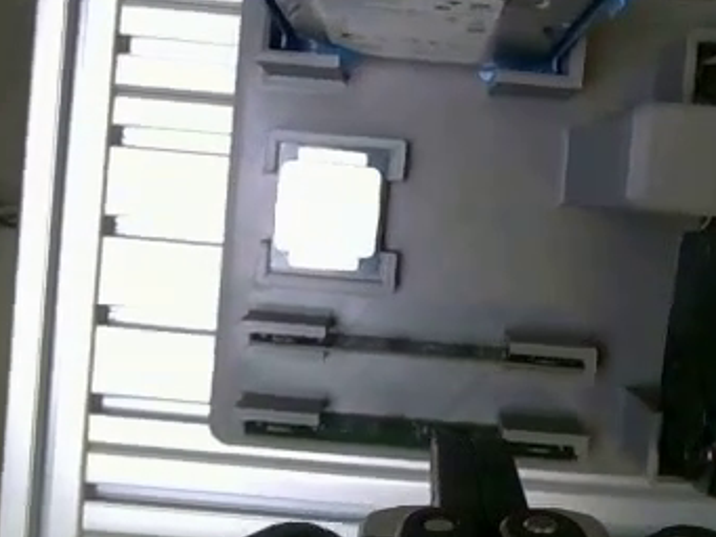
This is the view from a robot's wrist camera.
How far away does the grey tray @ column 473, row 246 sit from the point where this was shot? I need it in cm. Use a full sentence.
The scene depth at the grey tray @ column 473, row 246 is 35.2 cm.
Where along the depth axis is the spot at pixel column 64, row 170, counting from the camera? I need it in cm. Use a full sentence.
The spot at pixel column 64, row 170 has a depth from the camera of 37.5 cm.
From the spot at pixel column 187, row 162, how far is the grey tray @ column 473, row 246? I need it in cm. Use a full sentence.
Taking depth into account, the spot at pixel column 187, row 162 and the grey tray @ column 473, row 246 are 13.0 cm apart.
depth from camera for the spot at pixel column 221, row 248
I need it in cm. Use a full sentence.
The camera sees the spot at pixel column 221, row 248 at a depth of 36.6 cm.
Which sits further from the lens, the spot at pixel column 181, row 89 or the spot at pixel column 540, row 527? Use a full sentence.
For the spot at pixel column 540, row 527 versus the spot at pixel column 181, row 89, the deeper object is the spot at pixel column 181, row 89.
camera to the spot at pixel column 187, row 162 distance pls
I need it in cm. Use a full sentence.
The estimated depth of the spot at pixel column 187, row 162 from the camera is 36.5 cm.
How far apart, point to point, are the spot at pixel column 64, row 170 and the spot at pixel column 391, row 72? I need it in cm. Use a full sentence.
The spot at pixel column 391, row 72 lies at a distance from the spot at pixel column 64, row 170 of about 15.3 cm.
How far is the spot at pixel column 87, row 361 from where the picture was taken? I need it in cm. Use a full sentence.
Along the camera's viewing axis, the spot at pixel column 87, row 361 is 37.7 cm out.
